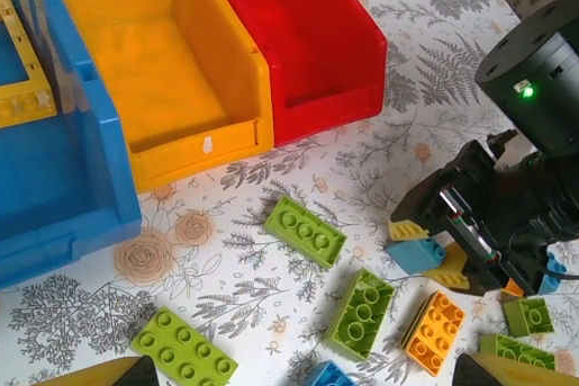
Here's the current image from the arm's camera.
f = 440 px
1. If the lime green brick at 354,328 were in the middle of the frame, which direction, left or right, would the camera turn to put the lime green lego at 182,352 there instead?
left
2. Turn this picture upside down. Is the orange lego at 430,338 then on the right or left of the lime green lego at 182,352?
left
3. If the robot grabbed at the view's centre and missed the orange-yellow bin at 182,68, which way should the next attempt move, right or left?
left
4. To slide the blue bin at 37,195 away from the centre of the photo, which side of it should I push, right or left?
right
